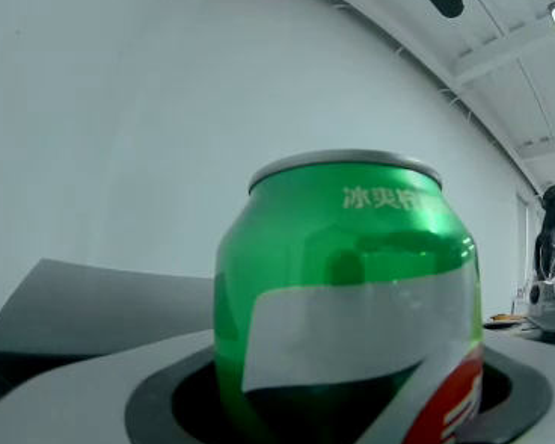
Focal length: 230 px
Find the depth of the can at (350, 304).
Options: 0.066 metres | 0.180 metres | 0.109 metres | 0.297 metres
0.066 metres
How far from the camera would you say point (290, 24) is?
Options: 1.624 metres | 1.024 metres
1.024 metres
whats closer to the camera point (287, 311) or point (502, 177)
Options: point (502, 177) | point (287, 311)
point (287, 311)
